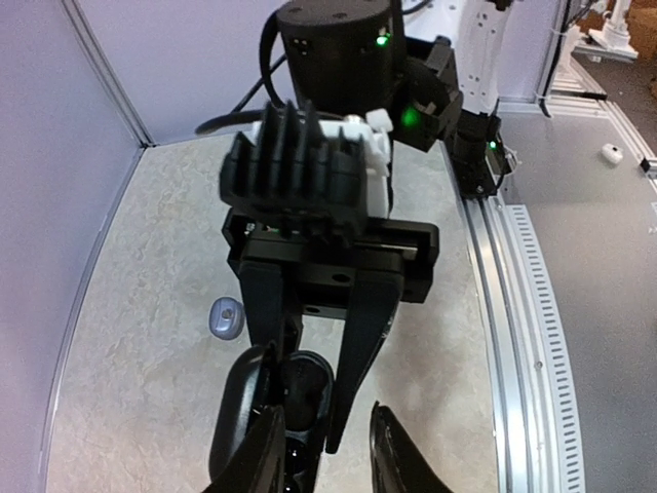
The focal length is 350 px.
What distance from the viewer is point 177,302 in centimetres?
53.8

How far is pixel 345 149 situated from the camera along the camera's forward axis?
0.283ft

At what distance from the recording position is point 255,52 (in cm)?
66.2

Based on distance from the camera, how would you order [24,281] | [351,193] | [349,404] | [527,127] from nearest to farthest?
1. [351,193]
2. [349,404]
3. [24,281]
4. [527,127]

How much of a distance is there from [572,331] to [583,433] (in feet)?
0.503

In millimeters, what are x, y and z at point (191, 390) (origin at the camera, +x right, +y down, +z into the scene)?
(-195, 216, 452)

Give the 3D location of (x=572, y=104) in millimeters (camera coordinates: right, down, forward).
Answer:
(635, -355, 699)

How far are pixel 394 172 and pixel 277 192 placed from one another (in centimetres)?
58.1

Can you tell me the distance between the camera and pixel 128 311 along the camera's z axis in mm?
538

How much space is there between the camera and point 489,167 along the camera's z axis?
1.959ft

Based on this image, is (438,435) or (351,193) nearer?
(351,193)

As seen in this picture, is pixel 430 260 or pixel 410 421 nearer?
pixel 430 260

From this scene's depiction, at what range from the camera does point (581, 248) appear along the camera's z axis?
1.600 feet

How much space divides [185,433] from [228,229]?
40.8 cm

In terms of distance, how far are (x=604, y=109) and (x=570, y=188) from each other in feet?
1.279

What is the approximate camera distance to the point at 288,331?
0.171m

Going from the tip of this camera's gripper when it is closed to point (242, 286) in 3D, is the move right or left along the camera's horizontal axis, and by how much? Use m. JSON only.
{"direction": "left", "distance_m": 0.036}

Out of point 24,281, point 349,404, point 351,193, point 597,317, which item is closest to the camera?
point 351,193

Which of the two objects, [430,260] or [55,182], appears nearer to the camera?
[430,260]

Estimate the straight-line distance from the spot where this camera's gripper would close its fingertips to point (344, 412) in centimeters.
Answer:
4.2

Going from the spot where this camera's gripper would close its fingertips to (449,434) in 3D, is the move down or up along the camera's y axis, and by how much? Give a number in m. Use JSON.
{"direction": "down", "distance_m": 0.191}

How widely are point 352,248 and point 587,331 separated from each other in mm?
481

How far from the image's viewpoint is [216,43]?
64.0 cm

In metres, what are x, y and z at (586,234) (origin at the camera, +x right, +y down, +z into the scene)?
(0.460, -0.013, 0.499)

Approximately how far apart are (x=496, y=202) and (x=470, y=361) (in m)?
0.286

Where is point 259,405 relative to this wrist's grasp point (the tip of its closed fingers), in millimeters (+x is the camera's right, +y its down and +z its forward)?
(-24, 4, 19)

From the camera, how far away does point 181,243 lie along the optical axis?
60.5 cm
